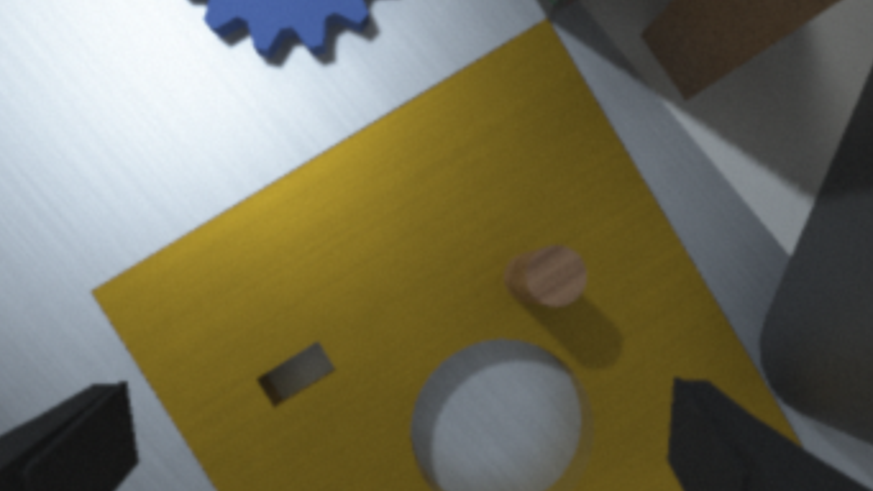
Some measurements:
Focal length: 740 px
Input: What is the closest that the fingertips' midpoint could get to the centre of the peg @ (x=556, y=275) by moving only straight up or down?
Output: 4 cm.
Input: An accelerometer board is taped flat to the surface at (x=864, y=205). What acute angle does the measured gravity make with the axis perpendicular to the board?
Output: 90 deg.
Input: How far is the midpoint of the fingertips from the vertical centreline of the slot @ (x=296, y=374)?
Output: 3 cm.
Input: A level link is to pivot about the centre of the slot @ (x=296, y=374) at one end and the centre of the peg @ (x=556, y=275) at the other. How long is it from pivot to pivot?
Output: 6 cm.
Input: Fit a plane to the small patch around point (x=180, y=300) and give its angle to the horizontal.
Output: 0 deg.
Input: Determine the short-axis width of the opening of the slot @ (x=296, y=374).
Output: 1 cm.
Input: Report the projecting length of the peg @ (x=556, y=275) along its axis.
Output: 3 cm.
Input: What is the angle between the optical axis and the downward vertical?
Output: 4 deg.
